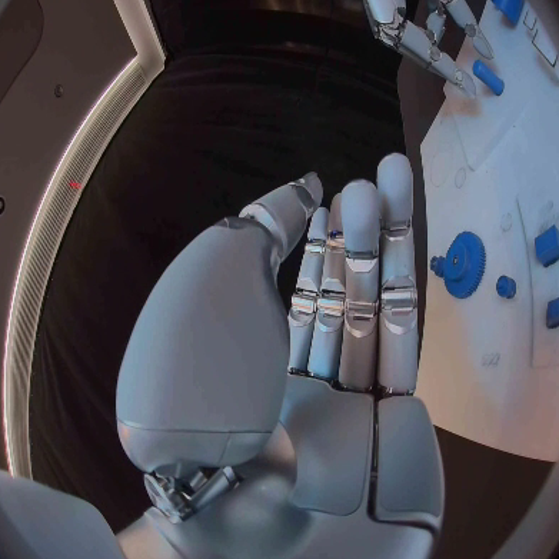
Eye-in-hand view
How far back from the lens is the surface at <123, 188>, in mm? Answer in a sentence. Measured from the camera, the surface at <123, 188> is 728 millimeters away.
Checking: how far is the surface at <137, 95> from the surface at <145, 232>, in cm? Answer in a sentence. The distance from the surface at <137, 95> to the surface at <145, 232> is 114.1 centimeters.
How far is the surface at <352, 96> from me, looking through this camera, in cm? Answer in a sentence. The distance from the camera to the surface at <352, 96> is 72.3 centimeters.
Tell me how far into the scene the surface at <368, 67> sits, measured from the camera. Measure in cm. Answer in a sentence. The camera is separated from the surface at <368, 67> by 78.5 centimeters.
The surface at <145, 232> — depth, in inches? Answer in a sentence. From where the picture was taken, the surface at <145, 232> is about 25.7 inches away.
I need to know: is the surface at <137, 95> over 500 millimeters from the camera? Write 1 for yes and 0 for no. 1
